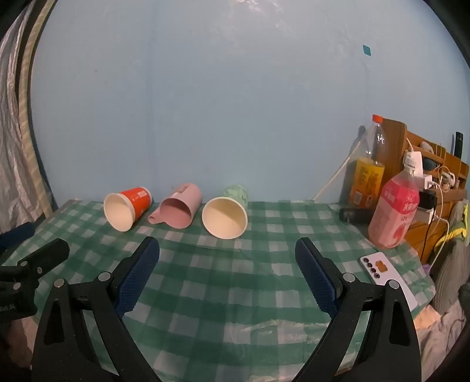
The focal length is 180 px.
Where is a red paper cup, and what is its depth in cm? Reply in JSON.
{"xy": [137, 200], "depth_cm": 36.9}
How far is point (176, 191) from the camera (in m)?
0.377
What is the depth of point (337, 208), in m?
0.437
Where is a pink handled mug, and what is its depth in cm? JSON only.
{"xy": [178, 208], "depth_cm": 41.4}
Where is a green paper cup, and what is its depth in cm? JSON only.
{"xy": [224, 214], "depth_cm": 35.6}
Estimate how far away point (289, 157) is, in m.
0.422
